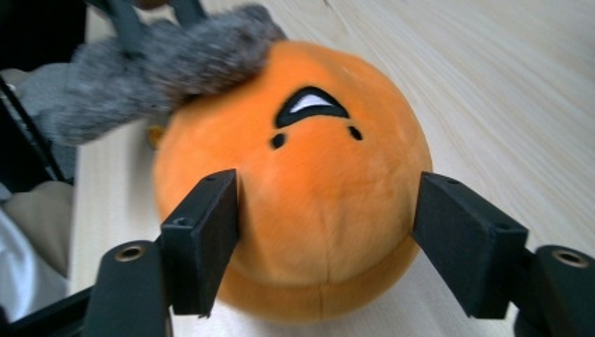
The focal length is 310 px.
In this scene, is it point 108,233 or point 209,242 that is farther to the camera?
point 108,233

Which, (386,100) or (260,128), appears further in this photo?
(386,100)

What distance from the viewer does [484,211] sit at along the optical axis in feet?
0.233

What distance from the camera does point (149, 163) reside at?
22.0 centimetres

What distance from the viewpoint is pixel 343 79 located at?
11.4 cm

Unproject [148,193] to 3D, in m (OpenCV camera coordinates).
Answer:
(-0.100, 0.017, 0.204)

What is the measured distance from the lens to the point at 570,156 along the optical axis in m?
0.204

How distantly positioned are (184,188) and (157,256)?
0.136 ft

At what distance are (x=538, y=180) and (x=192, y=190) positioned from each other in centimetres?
21.5

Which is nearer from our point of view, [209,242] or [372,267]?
[209,242]

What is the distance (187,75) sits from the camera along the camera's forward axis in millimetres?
122

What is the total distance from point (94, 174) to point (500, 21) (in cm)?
39.4

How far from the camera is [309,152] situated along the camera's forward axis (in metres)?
0.088

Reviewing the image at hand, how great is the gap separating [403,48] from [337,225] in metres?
0.247

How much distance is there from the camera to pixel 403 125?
118 millimetres

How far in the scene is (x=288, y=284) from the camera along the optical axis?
89 millimetres

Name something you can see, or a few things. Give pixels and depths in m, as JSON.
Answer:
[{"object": "plush", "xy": [309, 204], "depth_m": 0.085}]

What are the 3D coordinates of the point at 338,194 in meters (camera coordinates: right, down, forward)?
(0.012, 0.007, 0.087)
